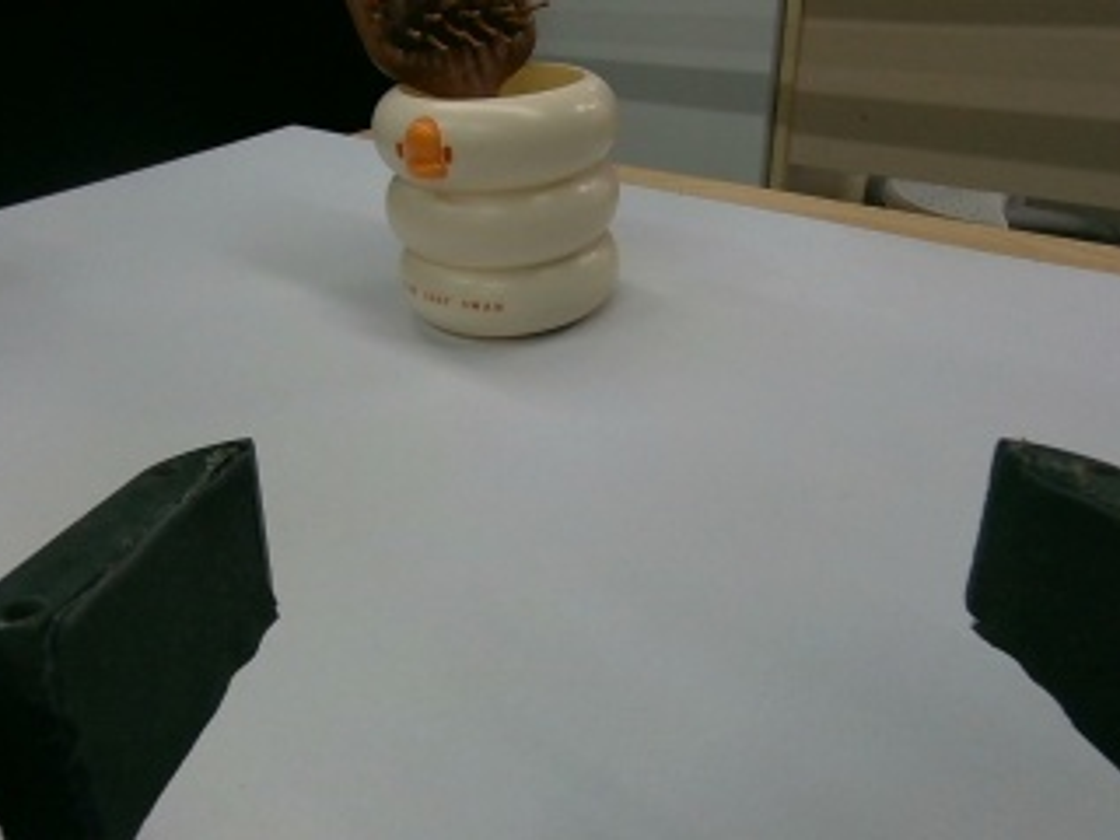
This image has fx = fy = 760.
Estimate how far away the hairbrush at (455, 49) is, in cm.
31.6
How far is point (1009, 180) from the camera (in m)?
1.279
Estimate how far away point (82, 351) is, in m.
0.348
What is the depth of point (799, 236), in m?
0.416
